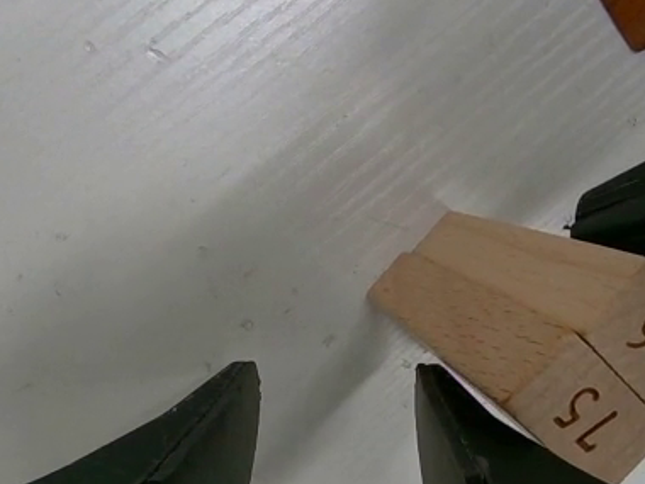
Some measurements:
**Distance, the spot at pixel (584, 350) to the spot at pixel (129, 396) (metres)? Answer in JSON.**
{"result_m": 0.105}

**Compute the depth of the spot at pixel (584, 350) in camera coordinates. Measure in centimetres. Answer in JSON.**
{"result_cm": 8.7}

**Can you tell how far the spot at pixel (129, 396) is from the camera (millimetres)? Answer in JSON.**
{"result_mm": 152}

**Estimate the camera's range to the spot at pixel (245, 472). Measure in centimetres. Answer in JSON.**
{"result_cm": 13.3}

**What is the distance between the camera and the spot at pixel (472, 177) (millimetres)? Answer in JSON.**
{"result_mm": 159}

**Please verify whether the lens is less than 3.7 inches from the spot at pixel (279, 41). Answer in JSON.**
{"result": false}

